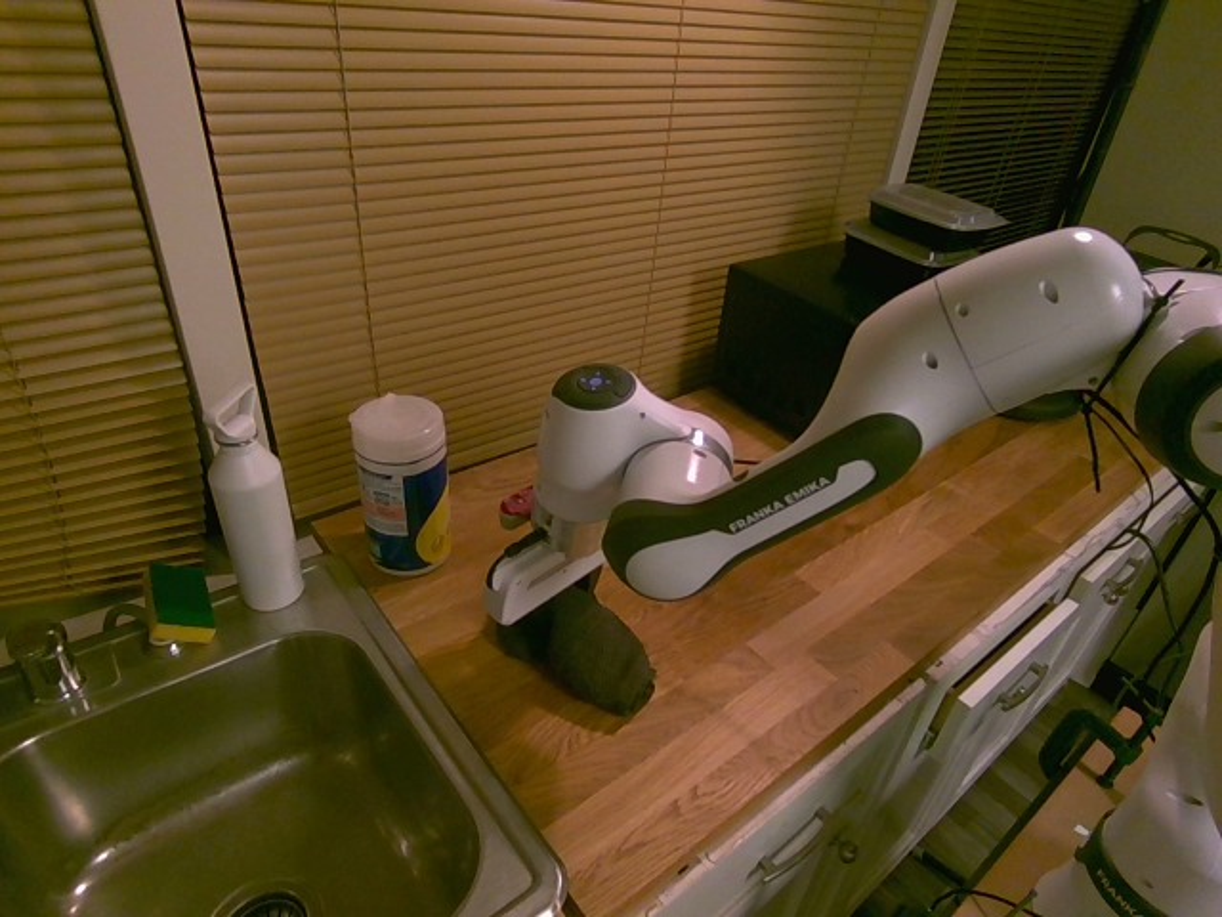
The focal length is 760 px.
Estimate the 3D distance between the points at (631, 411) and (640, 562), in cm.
12.7
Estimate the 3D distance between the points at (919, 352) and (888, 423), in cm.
5.3
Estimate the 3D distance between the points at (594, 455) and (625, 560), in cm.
9.7
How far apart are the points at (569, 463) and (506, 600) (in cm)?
16.3
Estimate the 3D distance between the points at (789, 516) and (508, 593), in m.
0.290
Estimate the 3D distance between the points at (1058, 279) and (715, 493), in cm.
26.6
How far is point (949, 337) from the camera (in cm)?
51.4
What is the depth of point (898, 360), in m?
0.529
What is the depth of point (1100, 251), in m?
0.481
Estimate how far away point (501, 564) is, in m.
0.707
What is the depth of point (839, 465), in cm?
53.4
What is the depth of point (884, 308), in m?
0.562
